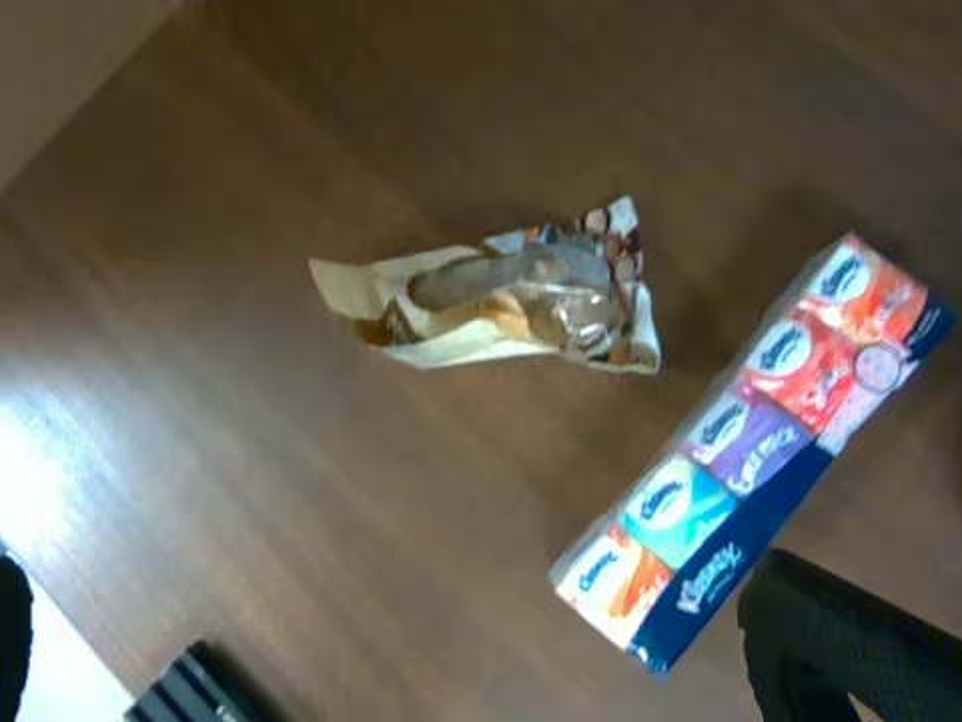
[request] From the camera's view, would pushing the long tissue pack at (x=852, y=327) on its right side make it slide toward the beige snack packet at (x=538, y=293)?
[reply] yes
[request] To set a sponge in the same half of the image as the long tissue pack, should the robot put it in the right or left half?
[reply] right
